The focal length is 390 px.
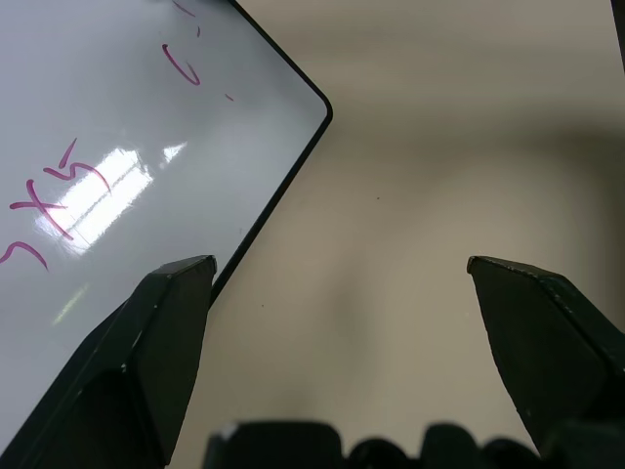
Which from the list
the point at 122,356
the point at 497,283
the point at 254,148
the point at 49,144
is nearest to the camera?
the point at 122,356

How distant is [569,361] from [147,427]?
73mm

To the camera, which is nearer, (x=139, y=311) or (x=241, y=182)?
(x=139, y=311)

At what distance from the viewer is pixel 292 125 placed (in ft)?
0.78

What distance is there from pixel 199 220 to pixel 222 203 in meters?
0.02

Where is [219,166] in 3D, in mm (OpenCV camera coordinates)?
(-48, -36, 199)

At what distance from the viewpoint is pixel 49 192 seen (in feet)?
0.49

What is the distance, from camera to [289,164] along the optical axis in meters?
0.23

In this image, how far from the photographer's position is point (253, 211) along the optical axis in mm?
205

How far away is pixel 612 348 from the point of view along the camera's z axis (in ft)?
0.20

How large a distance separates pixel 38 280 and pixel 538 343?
159 mm

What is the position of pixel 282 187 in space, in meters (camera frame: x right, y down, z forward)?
(-0.017, -0.028, 0.221)

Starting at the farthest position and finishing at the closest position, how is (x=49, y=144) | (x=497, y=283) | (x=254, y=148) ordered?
(x=254, y=148)
(x=49, y=144)
(x=497, y=283)

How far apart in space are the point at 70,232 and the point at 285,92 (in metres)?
0.15

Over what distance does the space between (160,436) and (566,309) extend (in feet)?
0.24

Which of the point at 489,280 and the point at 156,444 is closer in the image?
the point at 156,444

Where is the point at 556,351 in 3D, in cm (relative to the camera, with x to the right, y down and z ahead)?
(4.4, 2.1, 6.9)

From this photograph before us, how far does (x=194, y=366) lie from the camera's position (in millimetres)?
85

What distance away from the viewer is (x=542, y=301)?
0.07m

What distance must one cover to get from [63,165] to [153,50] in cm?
7.5

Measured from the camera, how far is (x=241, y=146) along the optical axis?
211 mm

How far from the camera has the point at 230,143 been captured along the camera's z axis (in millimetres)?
206
